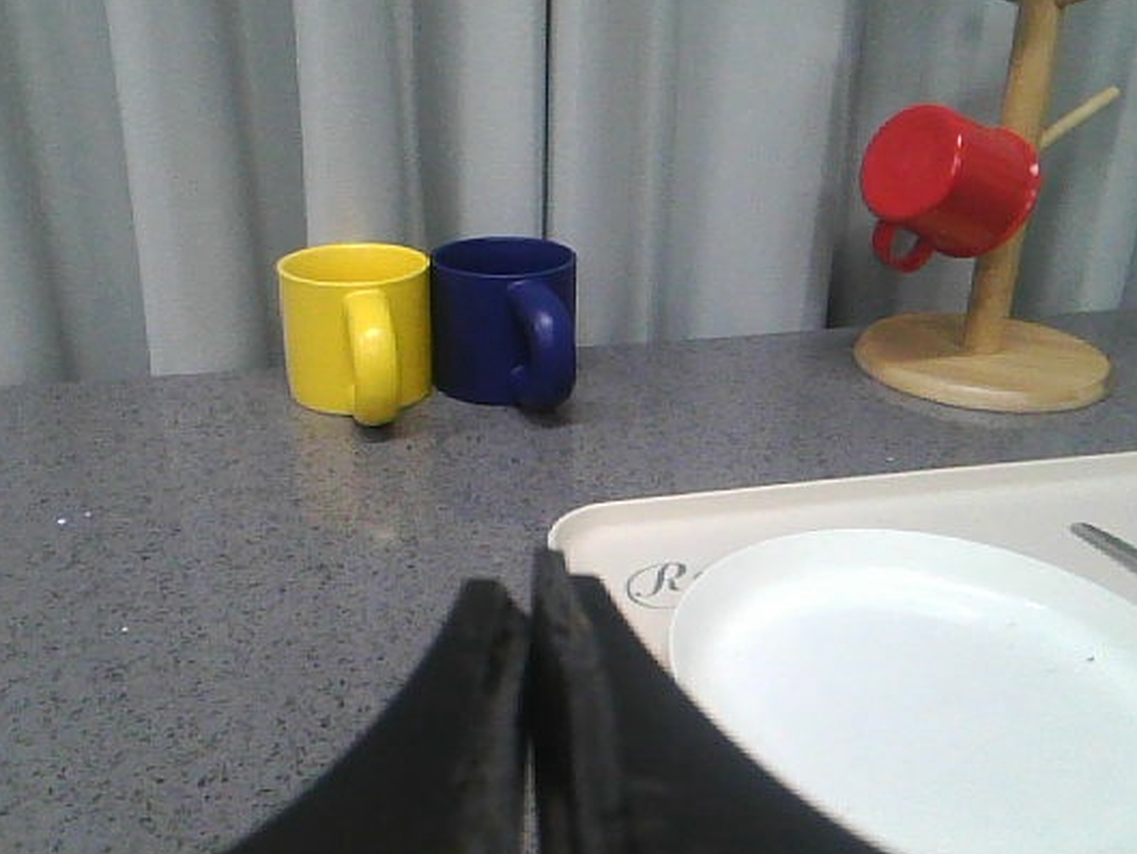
From this photo, how wide is the yellow mug near (355, 297)? Answer in a sentence.
The breadth of the yellow mug near (355, 297) is about 3.3in.

Who's farther from the camera here, the tray or the wooden stand near (981, 358)? Answer in a sentence.
Of the tray and the wooden stand near (981, 358), the one with the larger depth is the wooden stand.

Need depth of the red mug near (946, 179) from the camera. Answer in a sentence.
The picture puts the red mug near (946, 179) at a depth of 21.8in.

